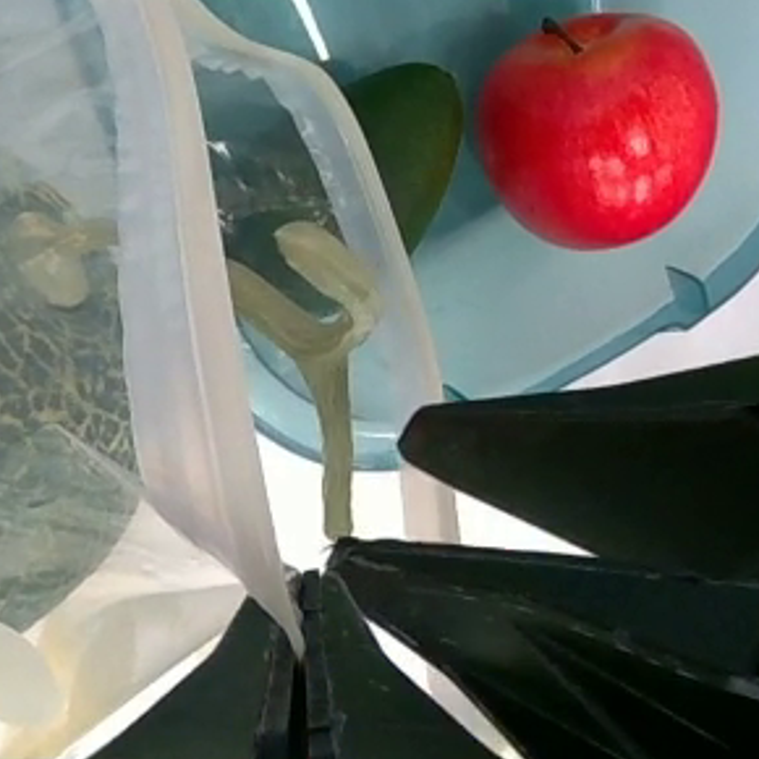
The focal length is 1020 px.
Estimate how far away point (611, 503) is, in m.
0.186
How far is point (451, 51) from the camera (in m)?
0.363
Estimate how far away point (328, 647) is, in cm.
10.8
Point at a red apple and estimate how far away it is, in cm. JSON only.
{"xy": [600, 124], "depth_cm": 32.3}
